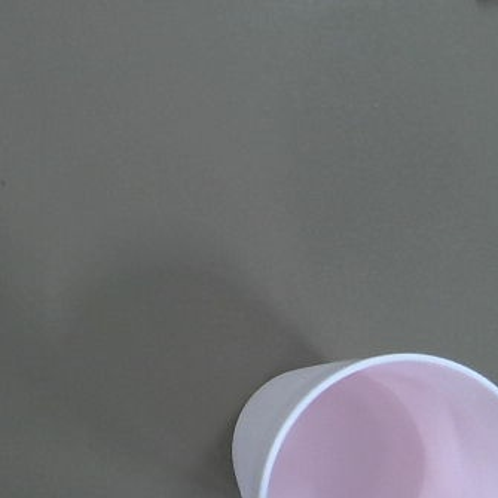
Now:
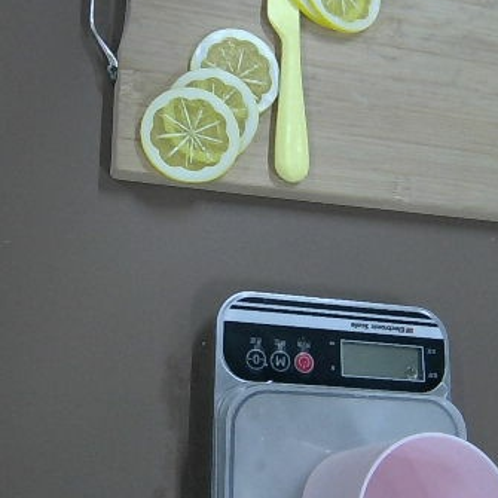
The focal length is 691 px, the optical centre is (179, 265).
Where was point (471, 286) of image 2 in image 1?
out of view
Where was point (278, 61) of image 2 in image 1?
out of view
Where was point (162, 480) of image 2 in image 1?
out of view
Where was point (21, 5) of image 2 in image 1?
out of view
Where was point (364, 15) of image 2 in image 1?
out of view
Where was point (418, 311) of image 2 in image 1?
out of view
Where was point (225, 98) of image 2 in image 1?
out of view
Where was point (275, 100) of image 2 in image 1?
out of view
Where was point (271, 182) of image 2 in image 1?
out of view
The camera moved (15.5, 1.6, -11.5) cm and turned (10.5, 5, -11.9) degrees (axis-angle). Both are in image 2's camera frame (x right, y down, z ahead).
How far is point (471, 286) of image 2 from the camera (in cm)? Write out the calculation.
Match in image 1: out of view, so can't triangulate
Depth ≈ 46.0 cm
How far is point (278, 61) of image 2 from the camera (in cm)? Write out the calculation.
Match in image 1: out of view, so can't triangulate
Depth ≈ 43.9 cm
